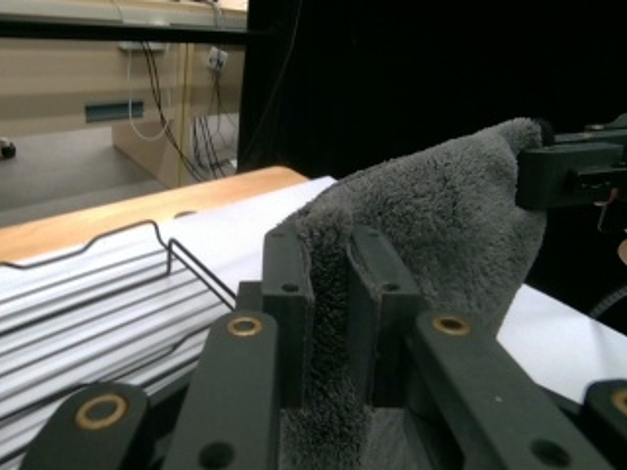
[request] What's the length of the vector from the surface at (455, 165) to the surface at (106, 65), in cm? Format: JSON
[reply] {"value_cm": 151.3}
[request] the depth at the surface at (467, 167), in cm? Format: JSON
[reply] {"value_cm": 16.6}
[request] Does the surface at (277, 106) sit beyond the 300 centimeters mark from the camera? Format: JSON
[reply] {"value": false}
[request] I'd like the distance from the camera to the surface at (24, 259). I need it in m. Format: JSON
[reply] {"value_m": 0.416}
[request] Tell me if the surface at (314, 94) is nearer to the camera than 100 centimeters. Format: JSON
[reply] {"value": false}
